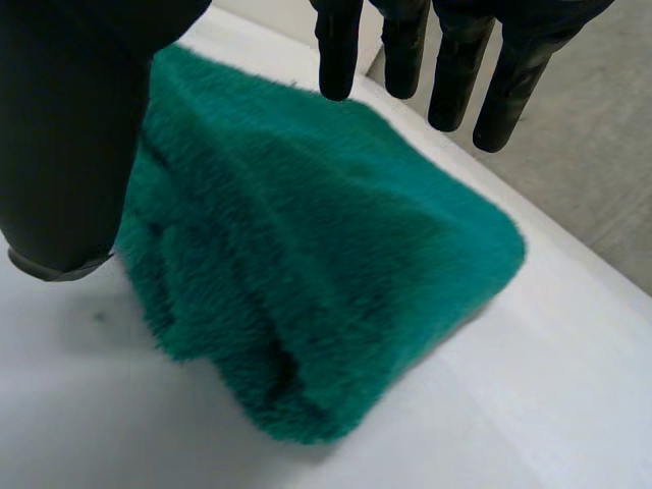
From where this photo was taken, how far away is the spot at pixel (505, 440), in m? 0.168 m
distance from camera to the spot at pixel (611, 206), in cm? 58.9 cm
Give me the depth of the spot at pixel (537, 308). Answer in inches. 11.7 in
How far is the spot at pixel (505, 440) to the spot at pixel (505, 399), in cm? 2.5 cm
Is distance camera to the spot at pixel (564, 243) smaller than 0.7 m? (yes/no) yes
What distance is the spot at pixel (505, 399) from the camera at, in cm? 19.0 cm
